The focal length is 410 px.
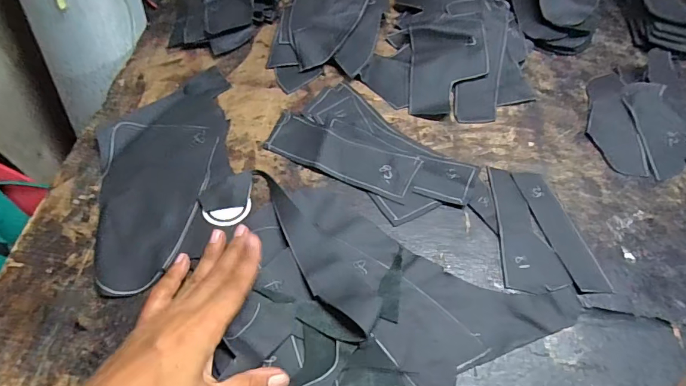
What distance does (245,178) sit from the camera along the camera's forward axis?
1.210 feet

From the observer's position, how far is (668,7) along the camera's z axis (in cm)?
47.1

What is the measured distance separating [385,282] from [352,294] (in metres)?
0.03

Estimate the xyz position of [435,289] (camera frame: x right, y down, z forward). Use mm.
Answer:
(72, 75, 317)

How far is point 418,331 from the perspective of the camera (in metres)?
0.30

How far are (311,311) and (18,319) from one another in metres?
0.21

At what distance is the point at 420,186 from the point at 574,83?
23.5 centimetres

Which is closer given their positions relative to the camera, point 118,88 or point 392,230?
point 392,230

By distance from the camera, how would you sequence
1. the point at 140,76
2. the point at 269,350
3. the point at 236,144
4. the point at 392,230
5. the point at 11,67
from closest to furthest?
the point at 269,350 < the point at 392,230 < the point at 236,144 < the point at 140,76 < the point at 11,67

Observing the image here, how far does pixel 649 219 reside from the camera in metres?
0.36

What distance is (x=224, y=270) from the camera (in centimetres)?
29.3

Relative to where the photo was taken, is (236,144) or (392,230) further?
(236,144)

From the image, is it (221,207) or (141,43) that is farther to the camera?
(141,43)

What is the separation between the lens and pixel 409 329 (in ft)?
0.98

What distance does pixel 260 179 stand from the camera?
1.216 ft

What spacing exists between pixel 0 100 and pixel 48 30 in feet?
0.51

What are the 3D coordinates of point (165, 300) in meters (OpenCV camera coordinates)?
(-0.126, 0.076, 0.289)

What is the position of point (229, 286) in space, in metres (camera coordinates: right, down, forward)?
(-0.078, 0.064, 0.279)

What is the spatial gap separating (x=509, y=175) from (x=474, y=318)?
14.3 centimetres

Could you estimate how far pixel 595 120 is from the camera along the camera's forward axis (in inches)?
16.25

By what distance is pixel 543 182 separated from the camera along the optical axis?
1.230ft

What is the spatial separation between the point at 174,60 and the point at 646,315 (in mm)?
501

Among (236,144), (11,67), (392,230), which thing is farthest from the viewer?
(11,67)
